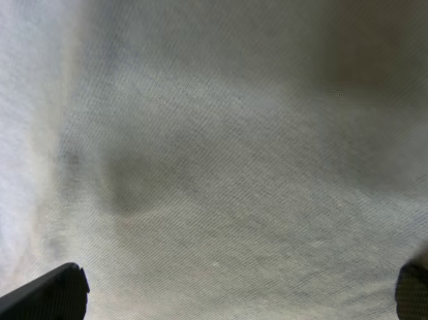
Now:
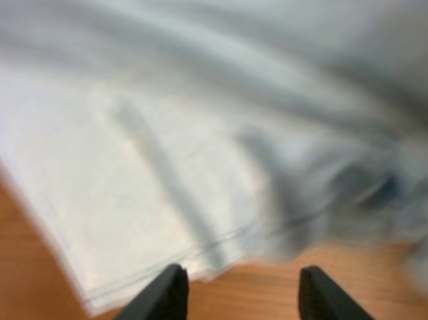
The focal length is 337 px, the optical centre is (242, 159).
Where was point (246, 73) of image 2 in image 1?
out of view
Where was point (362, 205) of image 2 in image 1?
out of view
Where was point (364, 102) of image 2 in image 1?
out of view
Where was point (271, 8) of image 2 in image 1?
out of view
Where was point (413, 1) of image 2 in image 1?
out of view
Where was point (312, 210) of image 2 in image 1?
out of view
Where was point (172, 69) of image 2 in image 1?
out of view
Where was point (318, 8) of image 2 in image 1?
out of view
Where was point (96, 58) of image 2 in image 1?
out of view
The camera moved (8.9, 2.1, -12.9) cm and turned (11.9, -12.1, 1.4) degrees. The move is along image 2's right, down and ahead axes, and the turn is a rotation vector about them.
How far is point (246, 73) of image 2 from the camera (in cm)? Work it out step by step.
In image 1: out of view, so can't triangulate
Depth ≈ 16.7 cm
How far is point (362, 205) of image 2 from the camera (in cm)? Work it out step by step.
In image 1: out of view, so can't triangulate
Depth ≈ 16.6 cm
